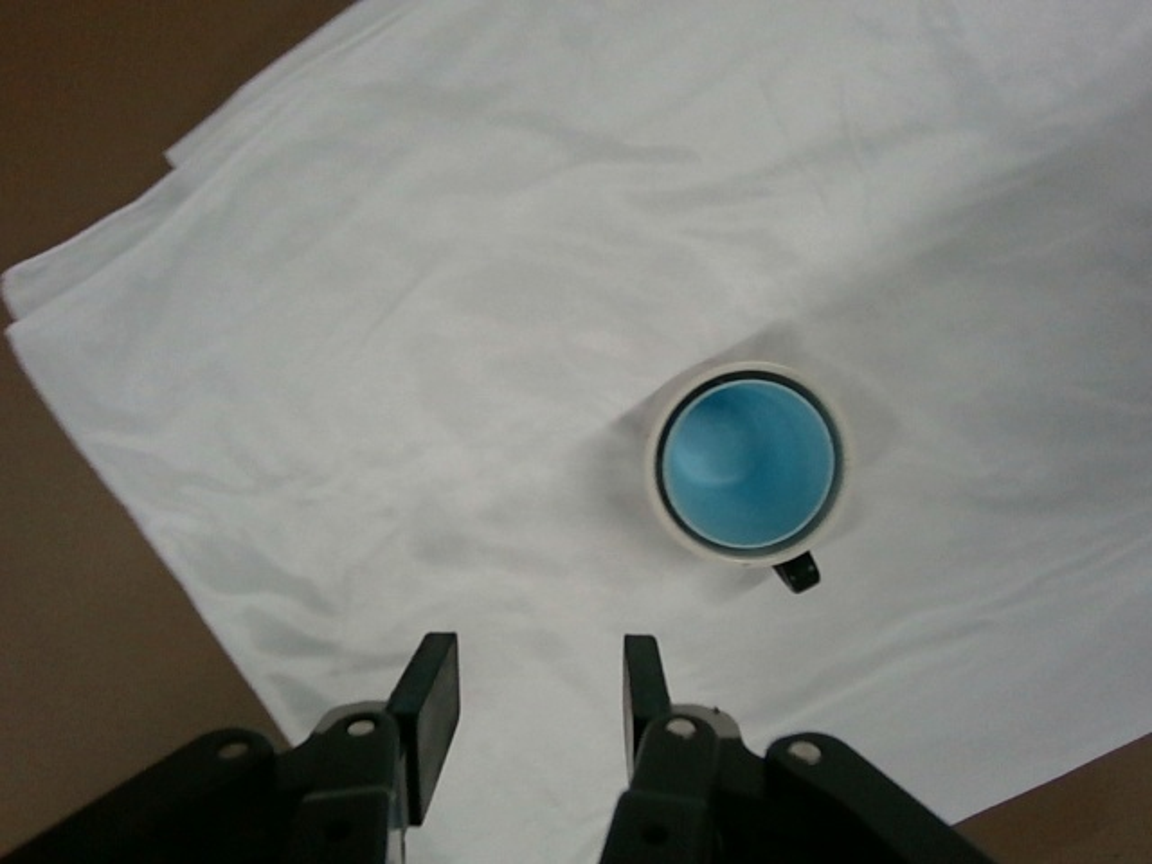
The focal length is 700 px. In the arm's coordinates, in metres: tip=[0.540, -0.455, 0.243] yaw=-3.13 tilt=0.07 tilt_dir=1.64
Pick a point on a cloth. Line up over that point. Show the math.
Cloth: pixel (357, 360)
Where the gripper would land: (562, 483)
Gap right in the picture ≈ -0.112 m
Gap up in the picture ≈ 0.072 m
Picture right, in the arm's axes = (cos(yaw), sin(yaw)) = (cos(-3.13), sin(-3.13)) = (-1.000, -0.012)
Picture up, in the arm's axes = (-sin(yaw), cos(yaw)) = (0.012, -1.000)
Move = gap right × picture right + gap up × picture up = -0.112 × (-1.000, -0.012) + 0.072 × (0.012, -1.000) = (0.113, -0.071) m
Goal = tip + move = (0.540, -0.455) + (0.113, -0.071) = (0.653, -0.526) m
Distance to move = √(0.113² + (-0.071)²) = 0.133 m
Lined up already (within 0.02 m)? 0.133 ≥ 0.02, so no
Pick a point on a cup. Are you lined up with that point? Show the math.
Cup: pixel (746, 459)
Where the gripper would land: (562, 483)
Gap right in the picture ≈ 0.102 m
Gap up in the picture ≈ 0.014 m
Picture right, in the arm's axes = (cos(yaw), sin(yaw)) = (cos(-3.13), sin(-3.13)) = (-1.000, -0.012)
Picture up, in the arm's axes = (-sin(yaw), cos(yaw)) = (0.012, -1.000)
Move = gap right × picture right + gap up × picture up = 0.102 × (-1.000, -0.012) + 0.014 × (0.012, -1.000) = (-0.102, -0.015) m
Goal = tip + move = (0.540, -0.455) + (-0.102, -0.015) = (0.438, -0.470) m
Distance to move = √((-0.102)² + (-0.015)²) = 0.103 m
Lined up (within 0.02 m)? 0.103 ≥ 0.02, so no
